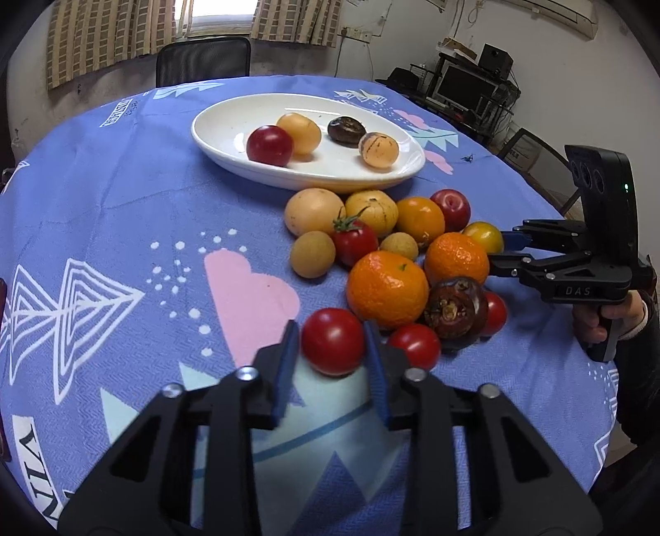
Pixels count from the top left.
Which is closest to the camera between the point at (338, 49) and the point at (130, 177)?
point at (130, 177)

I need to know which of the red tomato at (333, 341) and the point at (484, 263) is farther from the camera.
point at (484, 263)

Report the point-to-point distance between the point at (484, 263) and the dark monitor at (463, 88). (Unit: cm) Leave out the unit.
181.1

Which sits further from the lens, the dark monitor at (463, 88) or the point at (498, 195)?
dark monitor at (463, 88)

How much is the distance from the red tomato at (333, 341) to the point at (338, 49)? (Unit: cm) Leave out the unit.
164.9

